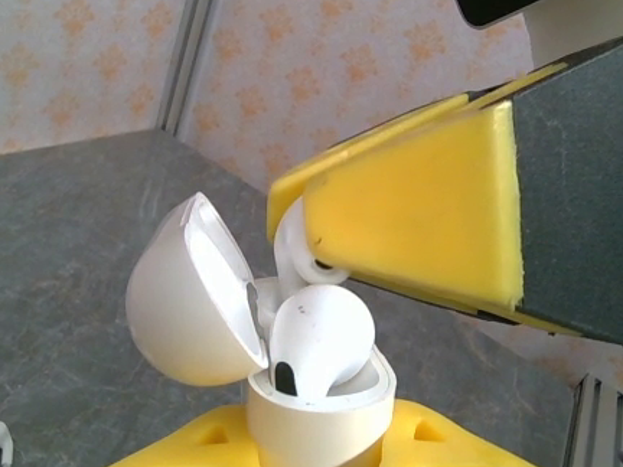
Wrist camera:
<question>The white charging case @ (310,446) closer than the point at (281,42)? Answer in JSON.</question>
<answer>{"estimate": true}</answer>
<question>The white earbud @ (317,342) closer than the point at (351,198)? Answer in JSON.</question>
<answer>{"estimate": true}</answer>
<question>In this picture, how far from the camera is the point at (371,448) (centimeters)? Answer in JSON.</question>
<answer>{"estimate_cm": 7.5}</answer>
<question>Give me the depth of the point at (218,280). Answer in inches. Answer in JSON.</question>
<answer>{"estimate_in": 3.1}</answer>
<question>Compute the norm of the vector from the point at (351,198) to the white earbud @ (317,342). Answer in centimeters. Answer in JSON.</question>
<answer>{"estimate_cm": 3.4}</answer>
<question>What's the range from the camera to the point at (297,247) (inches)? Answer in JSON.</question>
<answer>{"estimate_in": 4.2}</answer>
